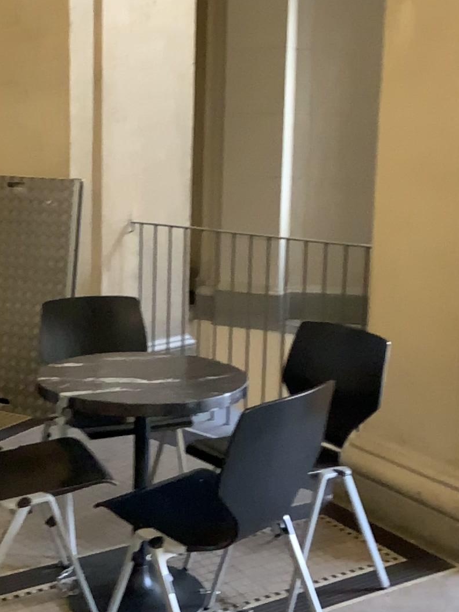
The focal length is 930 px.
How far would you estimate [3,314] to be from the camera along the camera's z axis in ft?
15.9

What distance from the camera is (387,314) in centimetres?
360

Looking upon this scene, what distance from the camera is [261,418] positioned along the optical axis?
7.48 feet

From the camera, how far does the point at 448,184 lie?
3367mm

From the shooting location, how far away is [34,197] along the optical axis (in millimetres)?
4779

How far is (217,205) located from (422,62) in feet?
5.79

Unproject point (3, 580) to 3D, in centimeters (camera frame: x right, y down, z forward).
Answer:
(-72, 87, 296)

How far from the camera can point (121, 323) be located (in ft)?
12.0

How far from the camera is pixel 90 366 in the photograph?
10.1ft

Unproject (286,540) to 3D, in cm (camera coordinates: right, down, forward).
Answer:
(16, 66, 263)

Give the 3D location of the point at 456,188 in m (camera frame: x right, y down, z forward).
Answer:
(0.81, -0.42, 3.35)

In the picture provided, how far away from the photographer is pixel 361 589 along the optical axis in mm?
3085

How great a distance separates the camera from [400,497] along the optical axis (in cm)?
349

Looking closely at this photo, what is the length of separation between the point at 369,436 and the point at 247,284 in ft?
4.06
